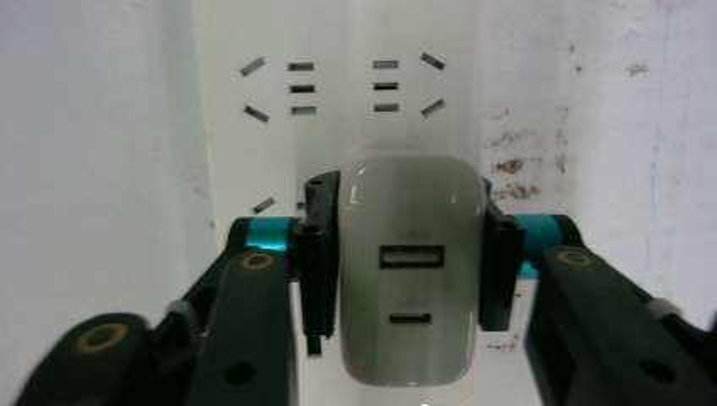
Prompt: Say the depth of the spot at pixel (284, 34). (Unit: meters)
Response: 0.108 m

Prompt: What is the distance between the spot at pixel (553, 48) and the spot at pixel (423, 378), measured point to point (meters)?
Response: 0.127 m

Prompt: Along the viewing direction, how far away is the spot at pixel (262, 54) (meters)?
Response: 0.109 m

